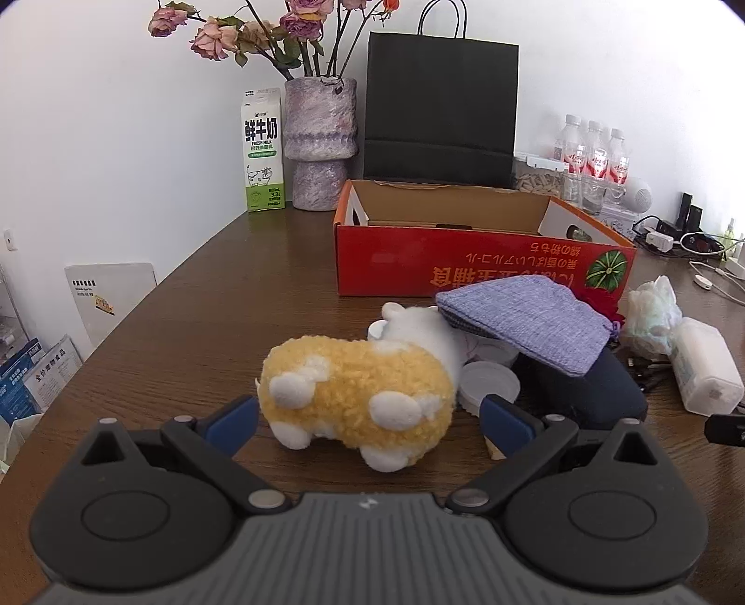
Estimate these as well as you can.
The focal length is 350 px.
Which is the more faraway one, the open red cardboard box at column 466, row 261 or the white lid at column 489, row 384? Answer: open red cardboard box
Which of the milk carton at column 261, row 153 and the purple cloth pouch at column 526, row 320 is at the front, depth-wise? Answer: purple cloth pouch
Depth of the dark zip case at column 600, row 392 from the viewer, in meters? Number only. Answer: 0.180
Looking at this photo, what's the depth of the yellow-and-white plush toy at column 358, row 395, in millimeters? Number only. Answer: 152
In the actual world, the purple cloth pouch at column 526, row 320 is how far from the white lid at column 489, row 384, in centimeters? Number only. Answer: 4.9
